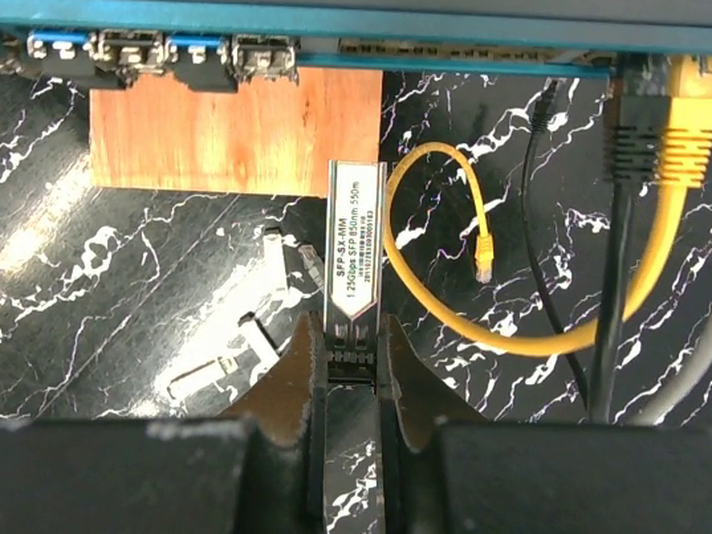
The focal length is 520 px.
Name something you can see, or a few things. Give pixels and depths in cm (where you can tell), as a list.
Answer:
- copper-brown plate (237, 129): 40.2 cm
- loose yellow patch cable (454, 321)
- plug (356, 241): 12.3 cm

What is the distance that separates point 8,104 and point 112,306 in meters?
0.174

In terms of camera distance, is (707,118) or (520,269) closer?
(707,118)

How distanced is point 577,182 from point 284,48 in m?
0.397

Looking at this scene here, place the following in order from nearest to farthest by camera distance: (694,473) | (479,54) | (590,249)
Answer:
(694,473) → (479,54) → (590,249)

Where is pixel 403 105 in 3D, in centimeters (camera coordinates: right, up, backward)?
(3.9, 13.3, -42.5)

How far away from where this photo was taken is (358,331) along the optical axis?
0.127 metres

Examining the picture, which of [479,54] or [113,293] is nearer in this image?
[479,54]

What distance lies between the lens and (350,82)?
40.5 cm

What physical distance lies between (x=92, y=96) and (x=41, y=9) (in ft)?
1.064

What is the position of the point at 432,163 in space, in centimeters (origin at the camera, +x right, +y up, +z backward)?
(6.5, 8.7, -43.5)

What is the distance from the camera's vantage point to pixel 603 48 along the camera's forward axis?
11.4 cm

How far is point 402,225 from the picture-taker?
44.1cm

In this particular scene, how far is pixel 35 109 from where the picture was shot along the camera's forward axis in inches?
15.58

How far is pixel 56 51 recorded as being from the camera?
0.373 feet

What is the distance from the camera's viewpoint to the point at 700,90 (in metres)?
0.127

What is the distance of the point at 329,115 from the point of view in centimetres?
40.8

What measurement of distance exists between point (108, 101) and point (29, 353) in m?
0.215
